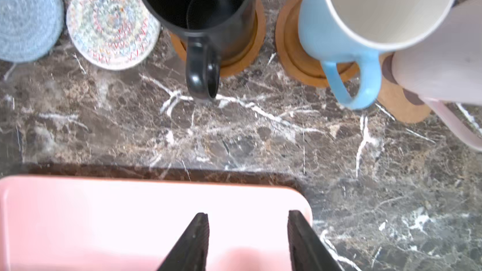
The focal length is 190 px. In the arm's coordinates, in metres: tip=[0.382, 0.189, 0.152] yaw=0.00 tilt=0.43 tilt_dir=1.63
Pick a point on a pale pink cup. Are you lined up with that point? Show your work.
Pale pink cup: pixel (451, 60)
Where the gripper would land: (249, 152)
Offset right in the image ≈ 0.149 m
Offset up in the image ≈ 0.084 m
Image right, in the arm's axes = (cos(yaw), sin(yaw)) = (cos(0.00), sin(0.00)) = (1.000, 0.000)
Image up, in the arm's axes = (-sin(yaw), cos(yaw)) = (0.000, 1.000)
Move = offset right × image right + offset up × image up = 0.149 × (1.000, 0.000) + 0.084 × (0.000, 1.000) = (0.149, 0.084) m
Target = tip + move = (0.382, 0.189) + (0.149, 0.084) = (0.531, 0.273) m
Length of the move = √(0.149² + 0.084²) = 0.171 m
Lined up (within 0.02 m)? 0.171 ≥ 0.02, so no
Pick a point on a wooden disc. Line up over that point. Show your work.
Wooden disc: pixel (241, 63)
Where the gripper would land: (249, 152)
Offset right in the image ≈ -0.008 m
Offset up in the image ≈ 0.097 m
Image right, in the arm's axes = (cos(yaw), sin(yaw)) = (cos(0.00), sin(0.00)) = (1.000, 0.000)
Image up, in the arm's axes = (-sin(yaw), cos(yaw)) = (0.000, 1.000)
Move = offset right × image right + offset up × image up = -0.008 × (1.000, 0.000) + 0.097 × (0.000, 1.000) = (-0.008, 0.097) m
Target = tip + move = (0.382, 0.189) + (-0.008, 0.097) = (0.374, 0.286) m
Length of the move = √((-0.008)² + 0.097²) = 0.097 m
Lined up before moving (within 0.02 m)? 0.097 ≥ 0.02, so no
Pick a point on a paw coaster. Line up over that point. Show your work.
Paw coaster: pixel (403, 111)
Where the gripper would land: (249, 152)
Offset right in the image ≈ 0.179 m
Offset up in the image ≈ 0.046 m
Image right, in the arm's axes = (cos(yaw), sin(yaw)) = (cos(0.00), sin(0.00)) = (1.000, 0.000)
Image up, in the arm's axes = (-sin(yaw), cos(yaw)) = (0.000, 1.000)
Move = offset right × image right + offset up × image up = 0.179 × (1.000, 0.000) + 0.046 × (0.000, 1.000) = (0.179, 0.046) m
Target = tip + move = (0.382, 0.189) + (0.179, 0.046) = (0.561, 0.235) m
Length of the move = √(0.179² + 0.046²) = 0.185 m
Lined up before moving (within 0.02 m)? 0.185 ≥ 0.02, so no
